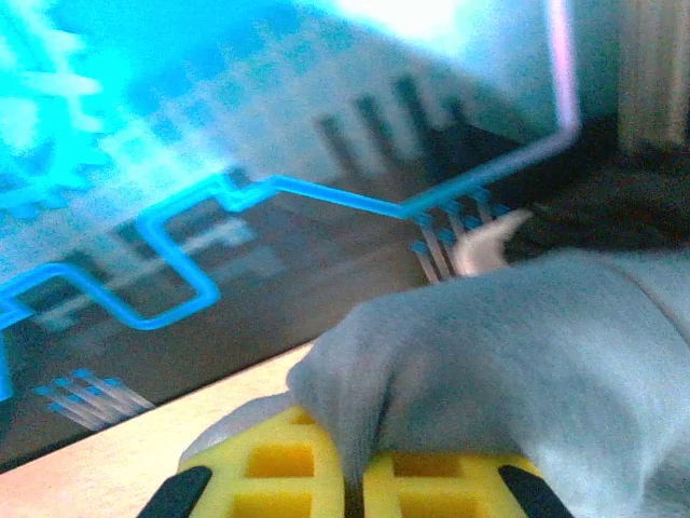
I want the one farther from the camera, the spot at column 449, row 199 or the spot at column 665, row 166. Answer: the spot at column 449, row 199
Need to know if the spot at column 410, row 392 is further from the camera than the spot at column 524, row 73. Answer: nope
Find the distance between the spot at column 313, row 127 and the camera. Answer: about 16.8 in
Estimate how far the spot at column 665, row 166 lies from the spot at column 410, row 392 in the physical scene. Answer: about 16.2 in
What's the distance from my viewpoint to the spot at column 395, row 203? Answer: about 19.6 in
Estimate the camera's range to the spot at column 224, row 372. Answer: about 25.6 in
